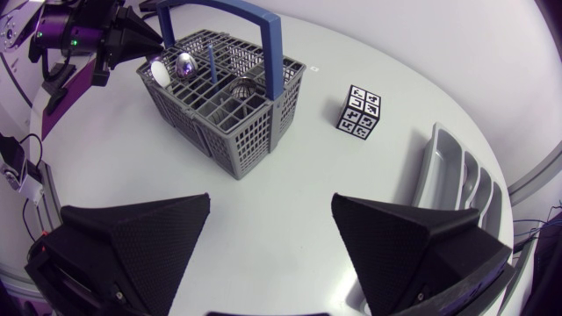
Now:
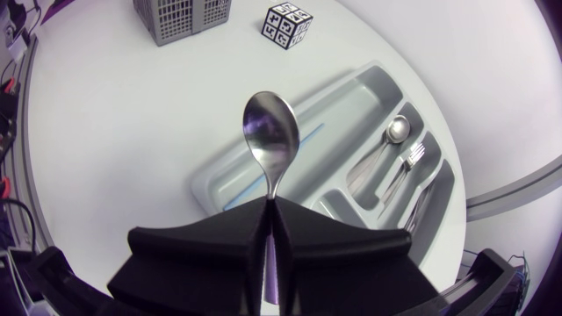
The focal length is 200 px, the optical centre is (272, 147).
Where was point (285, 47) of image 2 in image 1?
[365, 138]
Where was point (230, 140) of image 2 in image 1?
hidden
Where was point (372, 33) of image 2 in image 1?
[403, 68]
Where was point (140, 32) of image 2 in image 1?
[199, 158]
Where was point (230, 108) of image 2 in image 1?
hidden
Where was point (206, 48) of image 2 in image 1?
[297, 168]
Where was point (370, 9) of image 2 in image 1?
[392, 40]
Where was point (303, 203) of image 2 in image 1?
hidden
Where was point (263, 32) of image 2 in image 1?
[339, 126]
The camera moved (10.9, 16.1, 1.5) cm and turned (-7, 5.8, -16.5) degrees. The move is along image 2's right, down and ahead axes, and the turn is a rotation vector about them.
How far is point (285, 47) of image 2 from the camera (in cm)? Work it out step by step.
Match in image 1: (365, 138)
Lens distortion: too large to triangulate
Depth by eye ~ 32.2 cm
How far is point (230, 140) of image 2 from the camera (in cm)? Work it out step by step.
Match in image 1: hidden, so can't triangulate
Depth by eye ~ 23.7 cm
